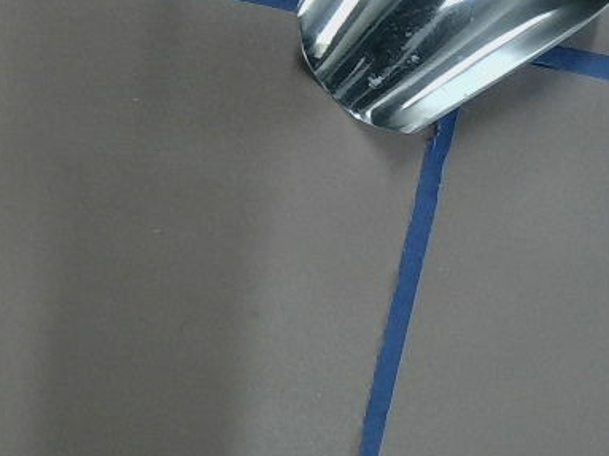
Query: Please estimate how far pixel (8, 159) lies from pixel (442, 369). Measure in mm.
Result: 215 mm.
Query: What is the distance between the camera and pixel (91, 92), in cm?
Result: 32.3 cm.
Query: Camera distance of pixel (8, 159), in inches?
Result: 13.0 in.
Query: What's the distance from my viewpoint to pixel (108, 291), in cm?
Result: 33.6 cm.
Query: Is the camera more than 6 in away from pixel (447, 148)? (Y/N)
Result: Y.
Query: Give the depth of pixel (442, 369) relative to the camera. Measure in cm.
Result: 33.4 cm.
